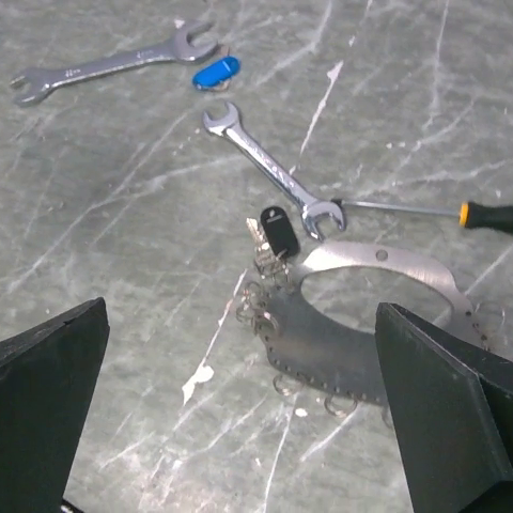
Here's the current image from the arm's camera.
Question: With pixel columns counted from the left edge, is the centre column minus the slim silver spanner at pixel <173, 50>'s column positive or negative?
Answer: positive

Question: If the image were spun half a turn in its own plane, would the slim silver spanner at pixel <173, 50> lie to the left or right of the black tag at pixel <275, 219>?
Answer: right

